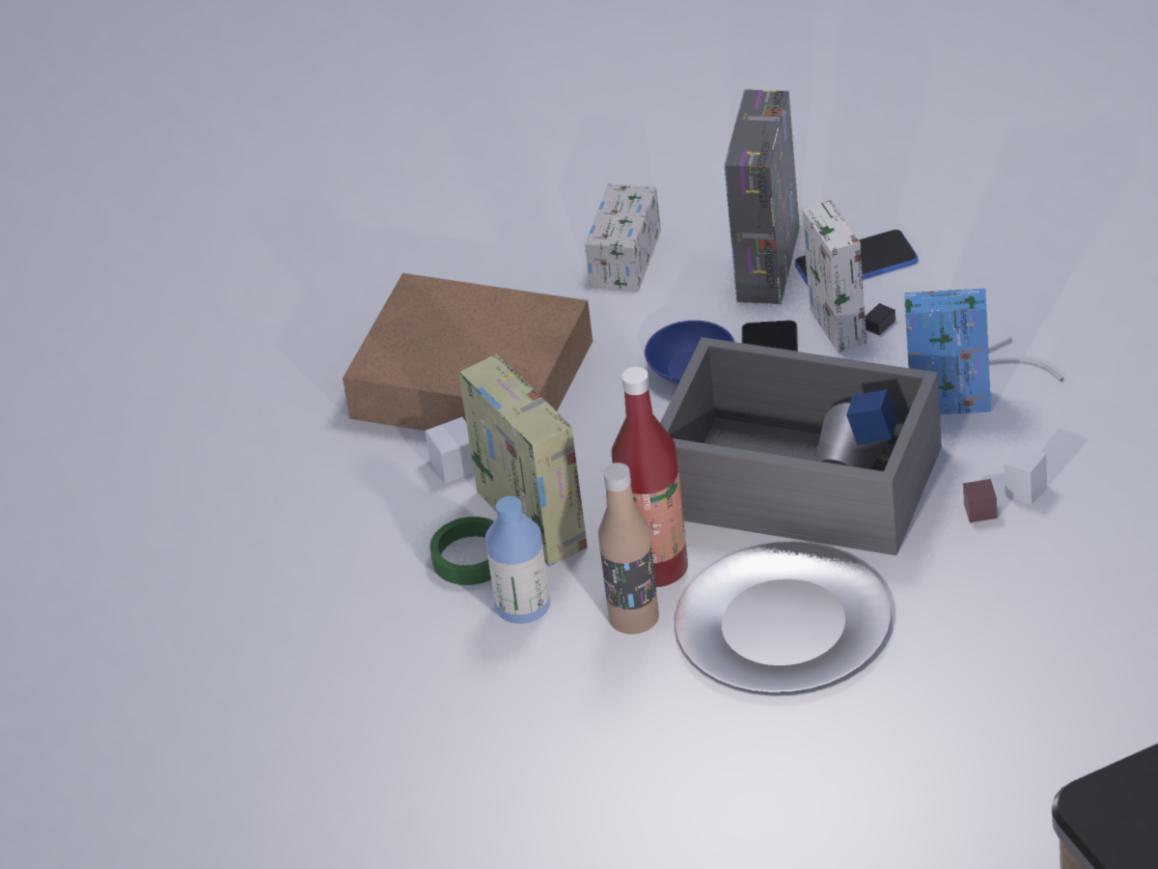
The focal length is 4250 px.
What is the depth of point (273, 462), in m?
5.295
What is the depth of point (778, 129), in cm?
533.7
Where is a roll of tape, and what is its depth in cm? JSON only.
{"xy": [452, 536], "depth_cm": 514.6}
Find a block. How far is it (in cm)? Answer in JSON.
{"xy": [979, 500], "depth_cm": 506.9}
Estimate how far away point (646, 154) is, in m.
5.691
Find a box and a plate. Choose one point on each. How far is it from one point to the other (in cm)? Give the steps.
Box: at (951, 346), depth ≈ 516.7 cm
Plate: at (783, 616), depth ≈ 499.5 cm
Offset across the image ≈ 38.6 cm
Depth offset = 516.7 − 499.5 = 17.2 cm
Distance = √(offset across the image² + depth offset²) = √(38.6² + 17.2²) = 42.3 cm
